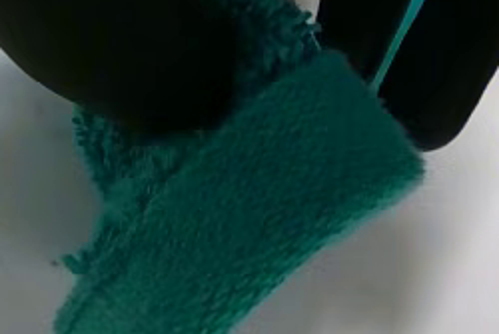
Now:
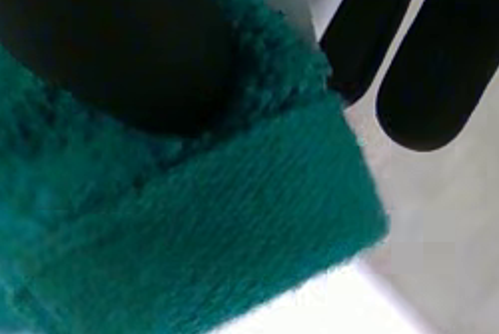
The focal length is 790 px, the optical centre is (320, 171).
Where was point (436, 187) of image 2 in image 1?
out of view
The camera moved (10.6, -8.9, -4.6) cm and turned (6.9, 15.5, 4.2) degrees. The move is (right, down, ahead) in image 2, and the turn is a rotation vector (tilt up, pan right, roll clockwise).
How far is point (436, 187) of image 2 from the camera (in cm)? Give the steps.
In image 1: out of view, so can't triangulate
Depth by eye ≈ 62.4 cm
